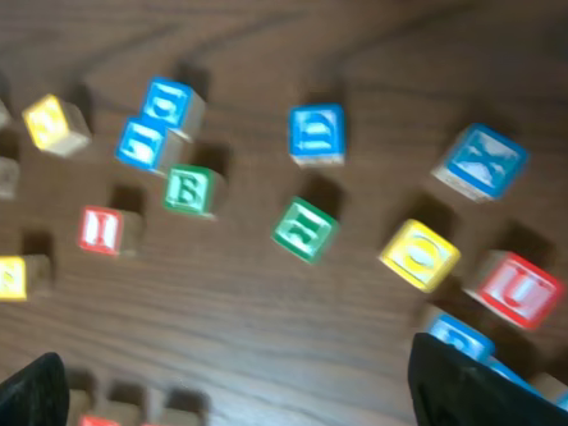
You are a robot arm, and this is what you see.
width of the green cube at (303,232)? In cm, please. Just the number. 3.0
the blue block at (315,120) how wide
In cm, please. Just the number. 3.2
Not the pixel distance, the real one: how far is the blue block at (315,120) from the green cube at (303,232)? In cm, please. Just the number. 6.7
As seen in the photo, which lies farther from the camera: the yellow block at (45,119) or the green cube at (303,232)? yellow block
